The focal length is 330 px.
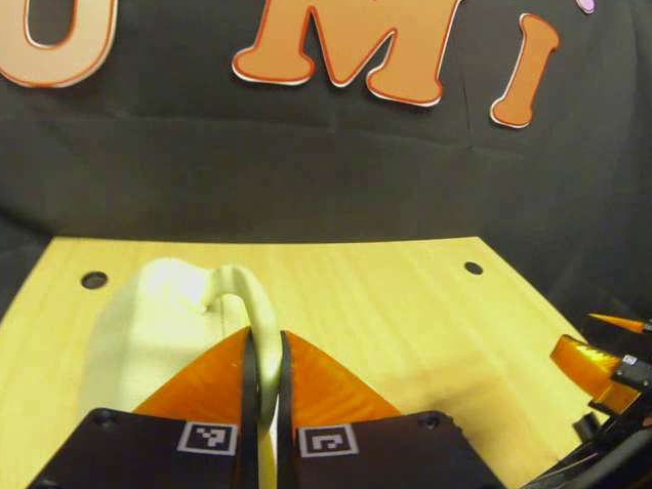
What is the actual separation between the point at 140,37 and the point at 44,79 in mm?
181

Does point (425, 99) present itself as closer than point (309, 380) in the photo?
No

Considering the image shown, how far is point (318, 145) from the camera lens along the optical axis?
54.1 centimetres

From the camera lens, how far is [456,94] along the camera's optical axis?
20.20 inches

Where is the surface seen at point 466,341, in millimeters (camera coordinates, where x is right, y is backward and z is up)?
(270, -557, -212)

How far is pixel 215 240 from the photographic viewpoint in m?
0.658

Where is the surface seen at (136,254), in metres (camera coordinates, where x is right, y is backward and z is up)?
(-0.394, -0.611, -0.035)

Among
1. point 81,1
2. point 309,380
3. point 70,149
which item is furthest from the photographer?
point 70,149

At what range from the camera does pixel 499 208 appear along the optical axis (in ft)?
2.703

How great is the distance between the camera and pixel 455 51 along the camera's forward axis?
0.445m

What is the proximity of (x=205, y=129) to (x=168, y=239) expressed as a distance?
292mm

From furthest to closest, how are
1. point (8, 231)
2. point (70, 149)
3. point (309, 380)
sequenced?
point (8, 231) → point (70, 149) → point (309, 380)

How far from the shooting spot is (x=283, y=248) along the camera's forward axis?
0.729m

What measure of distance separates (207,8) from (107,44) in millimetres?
157

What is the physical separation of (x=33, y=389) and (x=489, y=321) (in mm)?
810

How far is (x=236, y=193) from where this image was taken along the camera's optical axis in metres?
0.579

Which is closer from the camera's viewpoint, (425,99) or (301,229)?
(425,99)

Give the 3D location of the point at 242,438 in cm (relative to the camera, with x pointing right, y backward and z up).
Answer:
(-1.8, -7.0, -5.9)

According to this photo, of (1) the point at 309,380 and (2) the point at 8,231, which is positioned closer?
(1) the point at 309,380

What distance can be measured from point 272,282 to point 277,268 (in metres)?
0.051

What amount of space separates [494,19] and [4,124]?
2.972 feet

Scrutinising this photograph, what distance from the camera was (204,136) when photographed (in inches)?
18.62

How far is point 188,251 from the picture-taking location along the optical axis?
66.0cm
